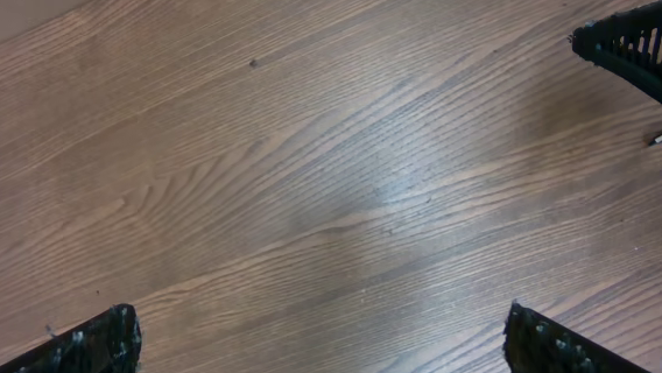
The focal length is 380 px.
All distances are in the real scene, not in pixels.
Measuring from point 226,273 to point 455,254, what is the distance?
0.260m

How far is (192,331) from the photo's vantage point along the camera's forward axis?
438 millimetres

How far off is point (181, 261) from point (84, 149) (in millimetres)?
189

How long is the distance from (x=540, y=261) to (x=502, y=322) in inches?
3.01

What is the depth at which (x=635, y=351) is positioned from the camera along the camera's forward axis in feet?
1.289

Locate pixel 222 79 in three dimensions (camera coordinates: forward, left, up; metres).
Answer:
(0.455, 0.131, 0.128)

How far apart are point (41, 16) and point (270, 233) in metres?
0.406

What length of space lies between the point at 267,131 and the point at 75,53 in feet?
0.904

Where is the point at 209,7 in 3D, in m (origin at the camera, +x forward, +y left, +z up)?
(0.463, 0.150, 0.220)

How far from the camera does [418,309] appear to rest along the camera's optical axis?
1.363 feet

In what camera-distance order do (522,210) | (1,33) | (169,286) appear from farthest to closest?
1. (1,33)
2. (169,286)
3. (522,210)

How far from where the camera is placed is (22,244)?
1.530 ft

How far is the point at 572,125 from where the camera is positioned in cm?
41.3

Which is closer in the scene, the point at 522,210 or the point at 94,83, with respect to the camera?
the point at 522,210

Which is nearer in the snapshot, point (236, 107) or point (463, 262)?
point (463, 262)

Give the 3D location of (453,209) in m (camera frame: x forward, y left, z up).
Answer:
(0.419, -0.135, -0.025)

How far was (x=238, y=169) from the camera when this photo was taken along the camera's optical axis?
44.5 centimetres

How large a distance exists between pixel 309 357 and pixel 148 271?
21.6cm

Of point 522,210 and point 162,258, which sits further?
point 162,258

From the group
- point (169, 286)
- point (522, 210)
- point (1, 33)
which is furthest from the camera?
point (1, 33)

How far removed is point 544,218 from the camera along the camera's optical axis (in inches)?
16.11

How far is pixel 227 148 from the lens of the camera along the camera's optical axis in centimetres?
44.8

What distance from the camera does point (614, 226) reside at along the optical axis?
15.83 inches
